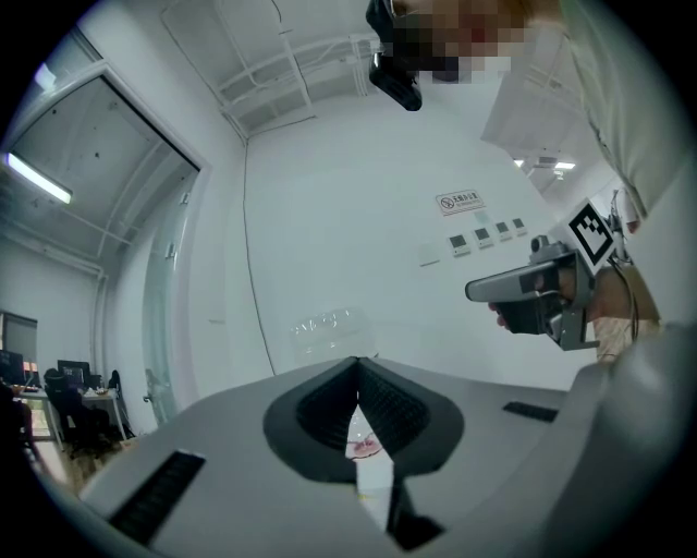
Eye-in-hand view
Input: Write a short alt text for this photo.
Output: A fisheye view past a gripper's dark jaws toward a white wall, with a person holding a grey device on the right.
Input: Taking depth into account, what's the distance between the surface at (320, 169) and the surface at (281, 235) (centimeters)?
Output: 47.0 centimetres
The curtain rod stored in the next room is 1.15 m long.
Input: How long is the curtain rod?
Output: 1.15 m
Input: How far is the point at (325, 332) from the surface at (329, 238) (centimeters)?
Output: 46.8 centimetres
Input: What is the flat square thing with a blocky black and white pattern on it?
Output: A printed fiducial marker
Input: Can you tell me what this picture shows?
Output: It shows a white-walled indoor space seen over a grey gripper with black jaws, with a handheld device at the right and desks with monitors through a doorway at the left.
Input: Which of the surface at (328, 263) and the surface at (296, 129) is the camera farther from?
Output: The surface at (296, 129)
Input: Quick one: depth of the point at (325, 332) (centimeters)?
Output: 39.0 centimetres
